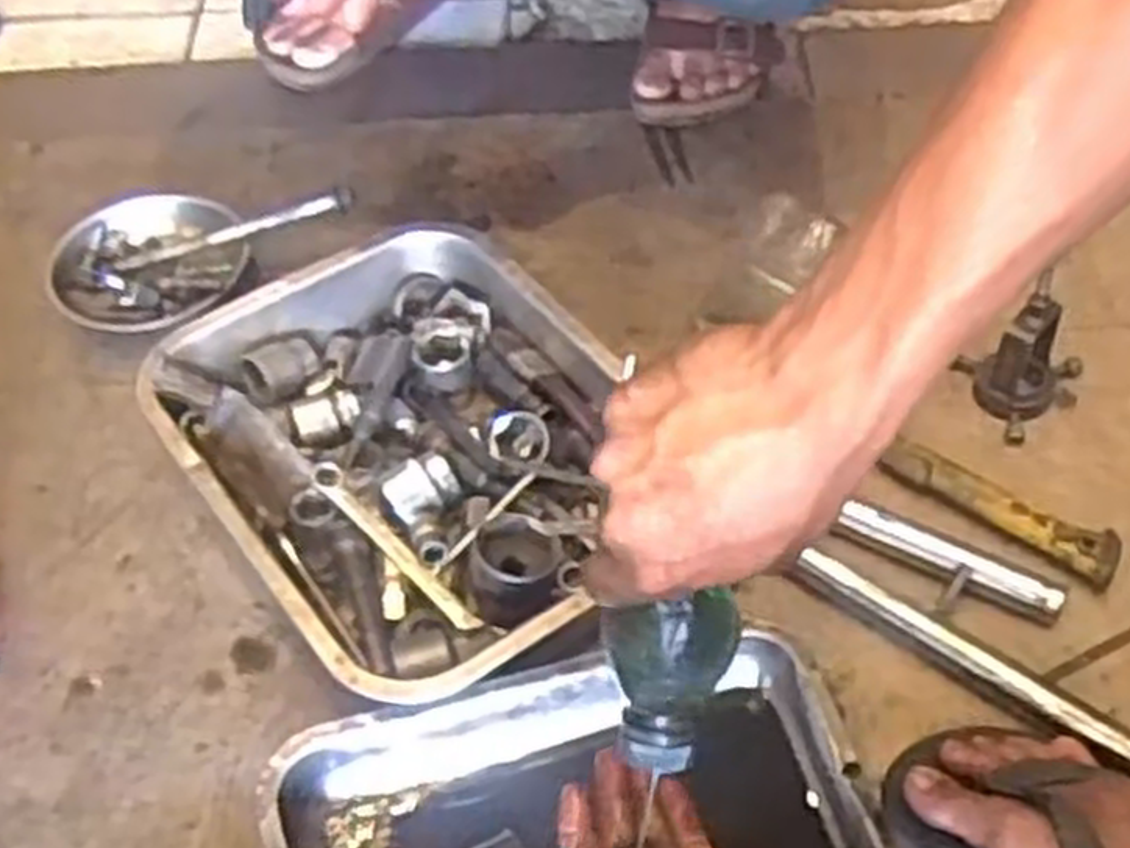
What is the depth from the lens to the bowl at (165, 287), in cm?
93.9
